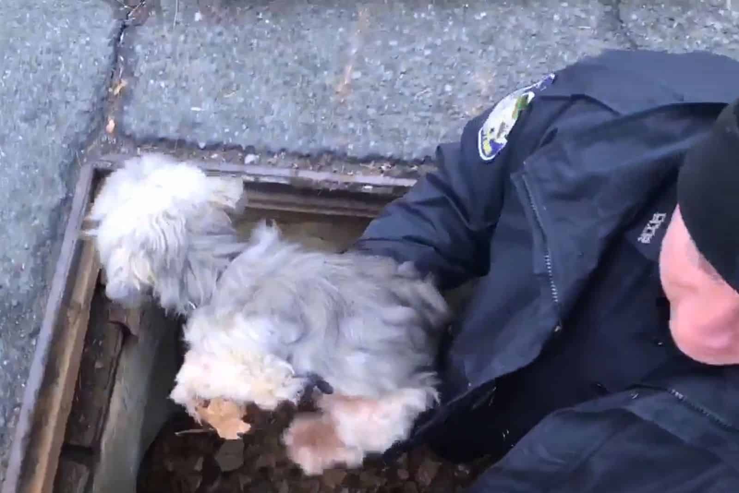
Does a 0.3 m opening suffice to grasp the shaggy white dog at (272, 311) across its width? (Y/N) Y
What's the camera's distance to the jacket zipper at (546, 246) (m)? 1.25 m
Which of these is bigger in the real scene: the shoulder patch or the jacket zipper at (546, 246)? the jacket zipper
